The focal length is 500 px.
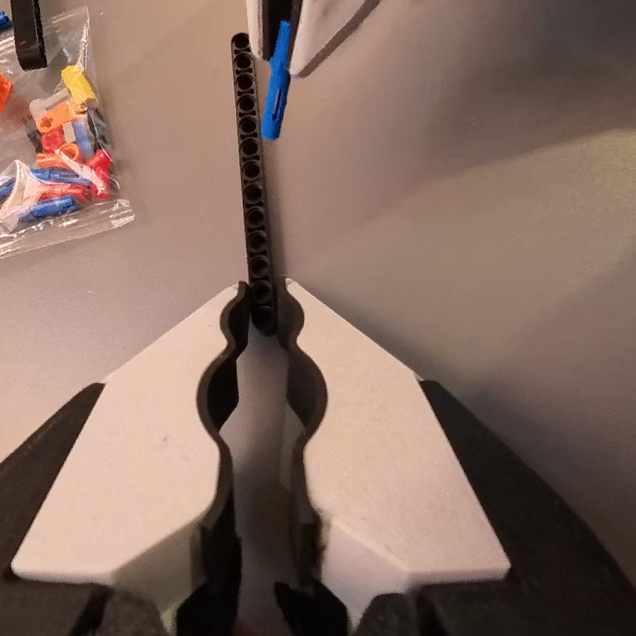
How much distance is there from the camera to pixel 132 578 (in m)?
0.060

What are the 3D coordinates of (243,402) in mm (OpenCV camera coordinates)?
(-23, 25, 145)

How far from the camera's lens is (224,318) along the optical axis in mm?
113

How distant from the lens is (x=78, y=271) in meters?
0.157

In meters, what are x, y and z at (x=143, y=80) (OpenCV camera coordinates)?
(-0.064, -0.084, 0.175)

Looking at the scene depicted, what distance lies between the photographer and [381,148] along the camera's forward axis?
166 mm

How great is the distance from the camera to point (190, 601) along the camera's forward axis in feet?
0.426

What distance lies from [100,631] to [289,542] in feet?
0.282

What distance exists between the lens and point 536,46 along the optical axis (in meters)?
0.173

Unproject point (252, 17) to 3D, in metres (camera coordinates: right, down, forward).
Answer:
(-0.015, -0.062, 0.105)

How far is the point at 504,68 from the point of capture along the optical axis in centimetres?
17.2

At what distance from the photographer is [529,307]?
0.496 feet

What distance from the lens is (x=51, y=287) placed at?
156 millimetres
